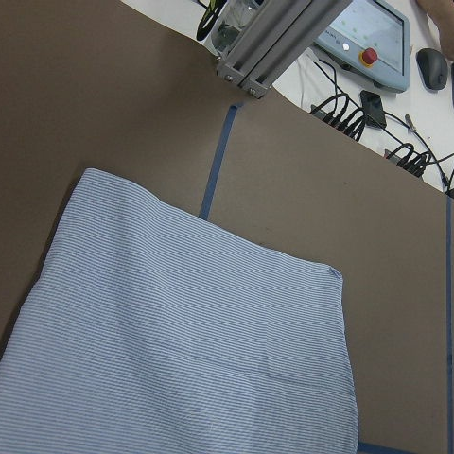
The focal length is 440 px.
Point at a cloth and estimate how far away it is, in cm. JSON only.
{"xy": [168, 335], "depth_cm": 40.4}
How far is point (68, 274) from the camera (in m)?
0.377
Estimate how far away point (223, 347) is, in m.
0.431
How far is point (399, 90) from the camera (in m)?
0.899
